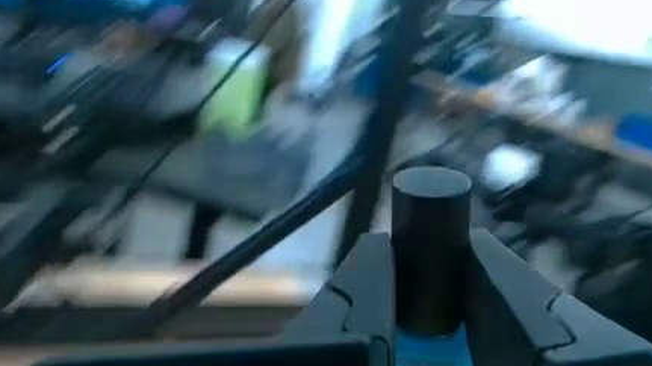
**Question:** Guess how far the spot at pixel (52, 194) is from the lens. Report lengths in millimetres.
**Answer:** Approx. 352 mm.

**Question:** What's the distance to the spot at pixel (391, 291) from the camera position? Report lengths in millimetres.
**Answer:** Approx. 75 mm.

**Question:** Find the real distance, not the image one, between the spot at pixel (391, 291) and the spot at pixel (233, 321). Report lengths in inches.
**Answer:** Approx. 22.5 in.

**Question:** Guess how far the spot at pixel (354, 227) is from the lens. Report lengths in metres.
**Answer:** Approx. 0.591 m.

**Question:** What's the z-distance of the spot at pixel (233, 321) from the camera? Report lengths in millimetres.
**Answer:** Approx. 614 mm.

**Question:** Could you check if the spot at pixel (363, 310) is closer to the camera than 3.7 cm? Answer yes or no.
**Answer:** No.

